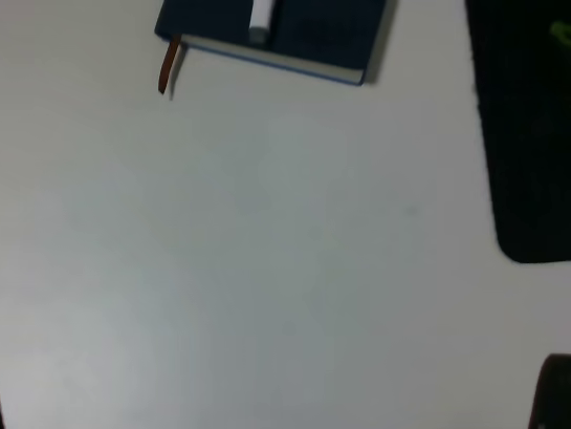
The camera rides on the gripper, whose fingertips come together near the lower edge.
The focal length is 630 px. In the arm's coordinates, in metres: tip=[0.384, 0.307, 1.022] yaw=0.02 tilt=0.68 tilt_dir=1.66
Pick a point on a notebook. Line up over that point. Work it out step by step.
Notebook: at (320, 31)
Going straight down, the gripper lands at: (272, 426)
Gap right in the image: about 0.039 m
Gap up in the image: about 0.264 m
Image right, in the arm's axes = (cos(yaw), sin(yaw)) = (cos(0.02), sin(0.02)) = (1.000, 0.020)
Image up, in the arm's axes = (-sin(yaw), cos(yaw)) = (-0.020, 1.000)
Move = gap right * image right + gap up * image up = 0.039 * (1.000, 0.020) + 0.264 * (-0.020, 1.000) = (0.034, 0.265) m
New position = tip + move = (0.384, 0.307) + (0.034, 0.265) = (0.418, 0.572) m
Distance to move = sqrt(0.034^2 + 0.265^2) = 0.267 m
Already lined up (within 0.02 m)? 0.267 >= 0.02, so no
